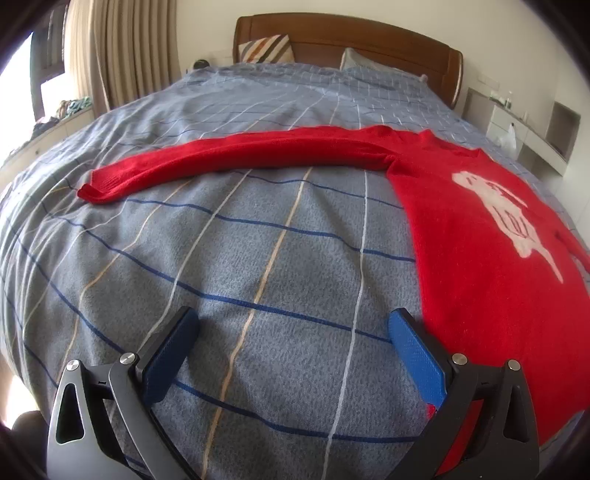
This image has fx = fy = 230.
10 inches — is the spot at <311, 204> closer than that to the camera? yes
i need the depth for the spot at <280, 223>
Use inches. 5.4 inches
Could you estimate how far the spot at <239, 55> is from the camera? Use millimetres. 1255 millimetres
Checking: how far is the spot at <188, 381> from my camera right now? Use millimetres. 75 millimetres
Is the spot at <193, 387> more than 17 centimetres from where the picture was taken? no
